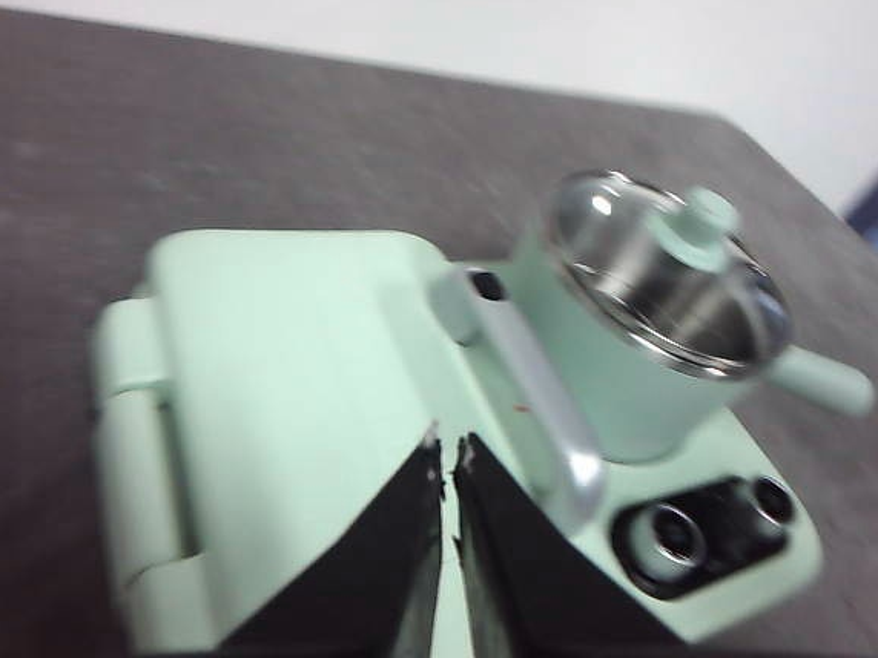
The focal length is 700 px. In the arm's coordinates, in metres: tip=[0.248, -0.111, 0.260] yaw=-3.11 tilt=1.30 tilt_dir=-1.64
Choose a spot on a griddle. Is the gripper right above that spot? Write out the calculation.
Griddle: at (293, 382)
Where the gripper would land: below the picture
Gap right in the picture ≈ -0.027 m
Gap up in the picture ≈ 0.142 m
Picture right, in the arm's axes = (cos(yaw), sin(yaw)) = (cos(-3.11), sin(-3.11)) = (-1.000, -0.032)
Picture up, in the arm's axes = (-sin(yaw), cos(yaw)) = (0.032, -1.000)
Move = gap right × picture right + gap up × picture up = -0.027 × (-1.000, -0.032) + 0.142 × (0.032, -1.000) = (0.032, -0.141) m
New position = tip + move = (0.248, -0.111) + (0.032, -0.141) = (0.280, -0.252) m
Length of the move = √(0.032² + (-0.141)²) = 0.145 m
Lined up (within 0.02 m)? 0.145 ≥ 0.02, so no
